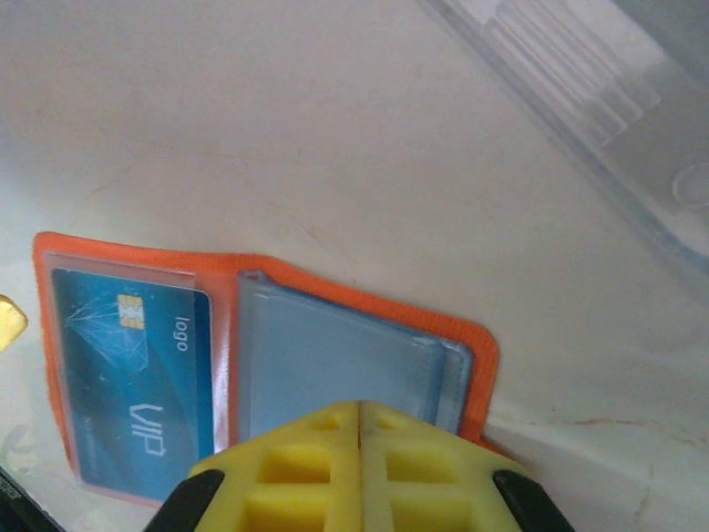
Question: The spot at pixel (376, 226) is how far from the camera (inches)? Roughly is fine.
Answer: 4 inches

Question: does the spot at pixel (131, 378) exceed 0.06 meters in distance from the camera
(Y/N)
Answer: Y

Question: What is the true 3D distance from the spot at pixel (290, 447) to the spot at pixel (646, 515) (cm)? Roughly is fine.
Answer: 8 centimeters

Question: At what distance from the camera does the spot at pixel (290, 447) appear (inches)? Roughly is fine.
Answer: 3 inches

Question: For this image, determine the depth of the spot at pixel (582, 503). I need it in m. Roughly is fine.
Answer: 0.10 meters

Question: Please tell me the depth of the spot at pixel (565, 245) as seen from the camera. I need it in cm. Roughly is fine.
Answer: 9 centimeters

